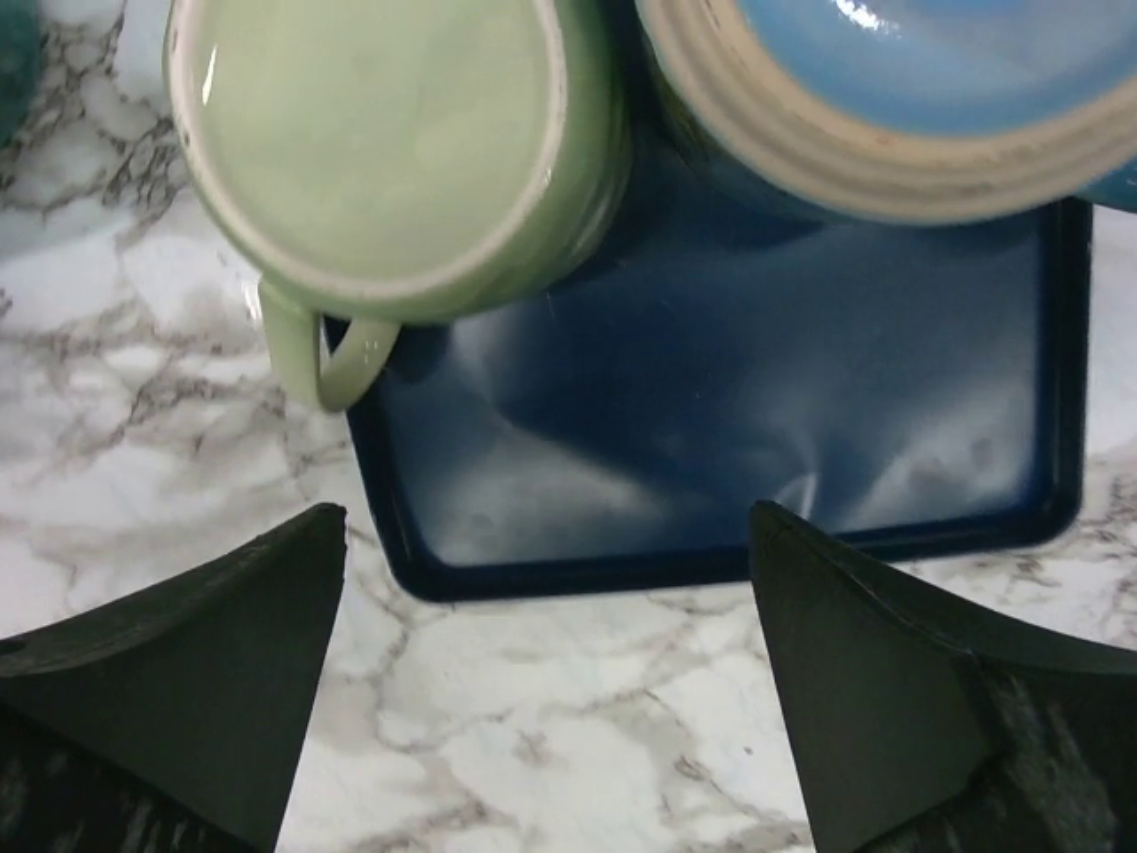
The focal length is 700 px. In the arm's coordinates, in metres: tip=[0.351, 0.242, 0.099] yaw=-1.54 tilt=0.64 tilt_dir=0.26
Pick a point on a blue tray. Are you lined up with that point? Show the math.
Blue tray: at (581, 436)
Where the gripper would land if lowered vertically: (594, 431)
Error right in the image ≈ -0.004 m
Error up in the image ≈ -0.002 m
Image right, in the arm's axes = (cos(yaw), sin(yaw)) = (cos(-1.54), sin(-1.54)) = (0.031, -1.000)
Image up, in the arm's axes = (-sin(yaw), cos(yaw)) = (1.000, 0.031)
Move = error right · image right + error up · image up = -0.004 · (0.031, -1.000) + (-0.002) · (1.000, 0.031) = (-0.002, 0.004) m
Goal = tip + move = (0.351, 0.242) + (-0.002, 0.004) = (0.349, 0.246) m
Length of the move = √((-0.002)² + 0.004²) = 0.004 m
Lined up (within 0.02 m)? 0.004 < 0.02, so yes
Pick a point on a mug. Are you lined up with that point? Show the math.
Mug: at (416, 160)
Where the gripper would land if lowered vertically: (594, 431)
Error right in the image ≈ -0.019 m
Error up in the image ≈ 0.072 m
Image right, in the arm's axes = (cos(yaw), sin(yaw)) = (cos(-1.54), sin(-1.54)) = (0.031, -1.000)
Image up, in the arm's axes = (-sin(yaw), cos(yaw)) = (1.000, 0.031)
Move = error right · image right + error up · image up = -0.019 · (0.031, -1.000) + 0.072 · (1.000, 0.031) = (0.071, 0.021) m
Goal = tip + move = (0.351, 0.242) + (0.071, 0.021) = (0.422, 0.263) m
Length of the move = √(0.071² + 0.021²) = 0.074 m
Lined up (within 0.02 m)? 0.074 ≥ 0.02, so no
